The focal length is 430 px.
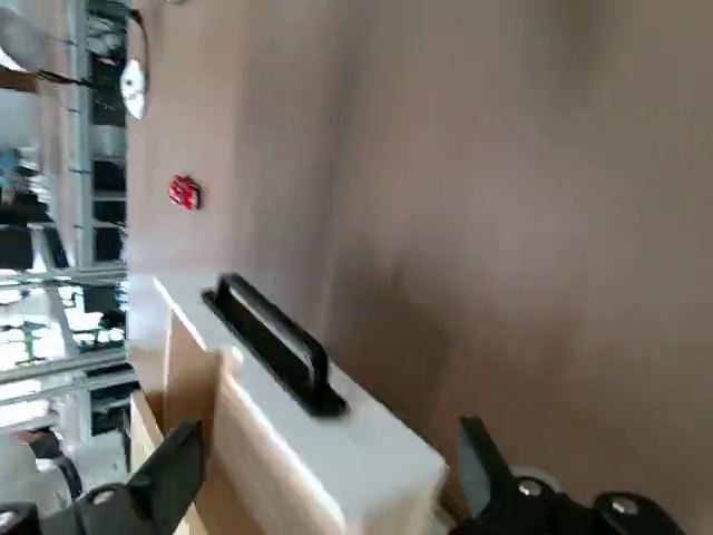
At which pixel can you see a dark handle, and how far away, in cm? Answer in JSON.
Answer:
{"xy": [273, 341], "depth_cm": 32.0}

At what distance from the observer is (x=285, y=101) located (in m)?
0.567

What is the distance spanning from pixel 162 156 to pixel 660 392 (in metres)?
1.040

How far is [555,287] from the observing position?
0.307 metres

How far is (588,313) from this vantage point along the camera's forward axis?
29.0 cm

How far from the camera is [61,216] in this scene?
2.156 meters

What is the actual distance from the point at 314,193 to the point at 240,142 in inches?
8.86

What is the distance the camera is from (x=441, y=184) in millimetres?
378

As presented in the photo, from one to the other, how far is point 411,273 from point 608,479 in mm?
222

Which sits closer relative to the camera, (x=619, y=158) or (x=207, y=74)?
(x=619, y=158)

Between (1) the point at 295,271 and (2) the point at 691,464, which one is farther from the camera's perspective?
(1) the point at 295,271

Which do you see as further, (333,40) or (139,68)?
(139,68)

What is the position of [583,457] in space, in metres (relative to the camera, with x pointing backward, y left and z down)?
(-0.301, -0.158, 0.132)

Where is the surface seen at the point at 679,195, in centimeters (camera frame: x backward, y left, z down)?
(-24.6, -18.5, -4.3)

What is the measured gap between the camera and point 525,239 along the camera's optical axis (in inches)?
12.67

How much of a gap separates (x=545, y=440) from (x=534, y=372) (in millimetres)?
51

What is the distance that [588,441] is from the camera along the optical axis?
297 mm

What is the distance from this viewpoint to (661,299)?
257 mm
